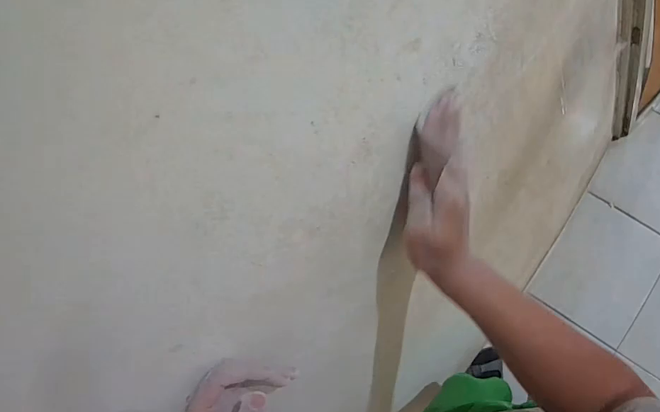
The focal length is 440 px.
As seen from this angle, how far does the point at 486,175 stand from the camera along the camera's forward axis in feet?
1.88

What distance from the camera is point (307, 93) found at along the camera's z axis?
28.1cm

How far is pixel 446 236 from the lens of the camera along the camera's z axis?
0.40 metres

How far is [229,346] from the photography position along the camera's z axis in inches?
14.12

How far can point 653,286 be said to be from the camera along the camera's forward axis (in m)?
1.03

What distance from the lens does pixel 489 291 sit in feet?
1.33

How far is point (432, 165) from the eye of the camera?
396 millimetres

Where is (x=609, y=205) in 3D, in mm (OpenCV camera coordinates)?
(867, 1, 1157)

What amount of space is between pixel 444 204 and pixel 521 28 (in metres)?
0.24

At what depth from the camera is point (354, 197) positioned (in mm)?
375

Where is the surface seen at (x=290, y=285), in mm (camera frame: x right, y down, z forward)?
(-34, 69, 377)

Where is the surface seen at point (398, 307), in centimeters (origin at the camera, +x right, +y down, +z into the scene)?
(9.1, 13.9, 57.6)

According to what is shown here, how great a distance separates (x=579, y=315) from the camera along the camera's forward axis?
1146mm
